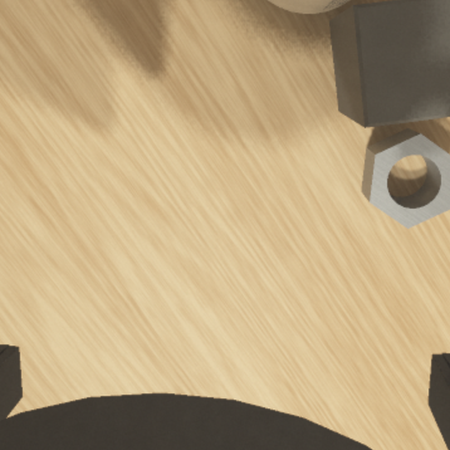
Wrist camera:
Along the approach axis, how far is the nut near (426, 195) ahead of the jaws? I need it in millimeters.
90 millimeters
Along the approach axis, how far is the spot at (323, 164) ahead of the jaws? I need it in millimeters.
98 millimeters
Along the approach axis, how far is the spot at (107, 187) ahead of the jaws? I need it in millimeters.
96 millimeters
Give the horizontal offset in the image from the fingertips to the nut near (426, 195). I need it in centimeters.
7.0 centimeters right
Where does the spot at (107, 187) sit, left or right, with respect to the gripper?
left
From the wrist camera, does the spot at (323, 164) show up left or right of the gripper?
right
